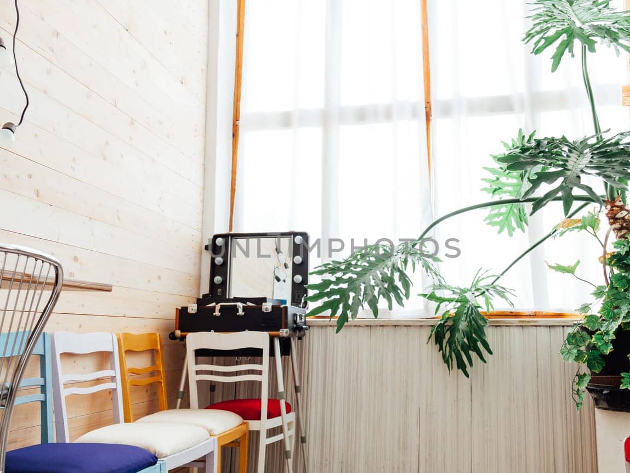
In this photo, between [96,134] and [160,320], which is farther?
[160,320]

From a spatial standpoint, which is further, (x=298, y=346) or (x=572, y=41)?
(x=298, y=346)

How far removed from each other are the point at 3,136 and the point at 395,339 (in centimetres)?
205

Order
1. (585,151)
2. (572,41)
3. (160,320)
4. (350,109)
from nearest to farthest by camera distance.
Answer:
(585,151), (572,41), (160,320), (350,109)

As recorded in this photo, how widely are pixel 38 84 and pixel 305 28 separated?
6.22 feet

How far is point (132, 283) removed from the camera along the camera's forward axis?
2667mm

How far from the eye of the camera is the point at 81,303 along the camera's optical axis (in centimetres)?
229

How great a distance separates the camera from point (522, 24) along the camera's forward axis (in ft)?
10.7

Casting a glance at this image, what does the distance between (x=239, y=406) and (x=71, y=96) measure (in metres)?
1.48

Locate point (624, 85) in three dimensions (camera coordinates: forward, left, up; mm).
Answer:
(3228, -1708, 829)

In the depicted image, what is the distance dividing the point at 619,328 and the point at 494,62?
170 cm

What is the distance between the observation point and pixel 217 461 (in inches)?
84.6

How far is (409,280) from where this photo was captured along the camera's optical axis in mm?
2543

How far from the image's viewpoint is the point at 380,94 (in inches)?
136

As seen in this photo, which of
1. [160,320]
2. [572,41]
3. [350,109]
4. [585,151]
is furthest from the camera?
[350,109]

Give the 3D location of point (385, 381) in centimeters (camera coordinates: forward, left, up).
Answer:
(307, -37, -76)

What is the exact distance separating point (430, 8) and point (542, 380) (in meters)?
2.17

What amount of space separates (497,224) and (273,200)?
4.17ft

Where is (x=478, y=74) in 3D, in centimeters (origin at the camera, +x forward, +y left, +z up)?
(333, -93, 91)

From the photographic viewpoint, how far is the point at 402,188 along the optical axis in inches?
129

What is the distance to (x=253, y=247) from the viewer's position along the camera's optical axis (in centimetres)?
336

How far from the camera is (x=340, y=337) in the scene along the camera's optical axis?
317 centimetres
